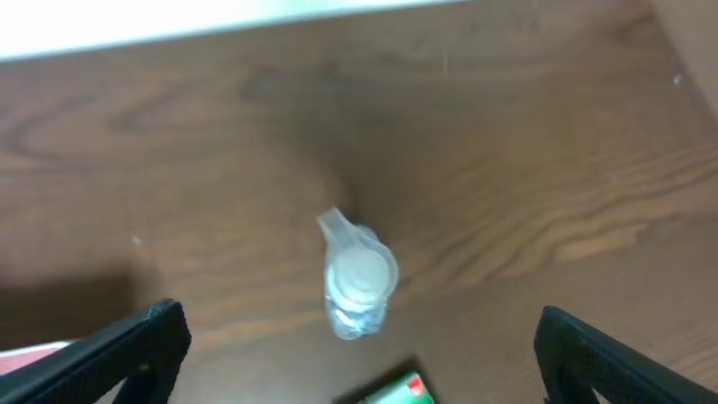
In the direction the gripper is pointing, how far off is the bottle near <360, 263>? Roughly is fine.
~4 inches
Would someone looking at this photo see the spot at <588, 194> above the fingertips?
yes
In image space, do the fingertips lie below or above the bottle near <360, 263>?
below
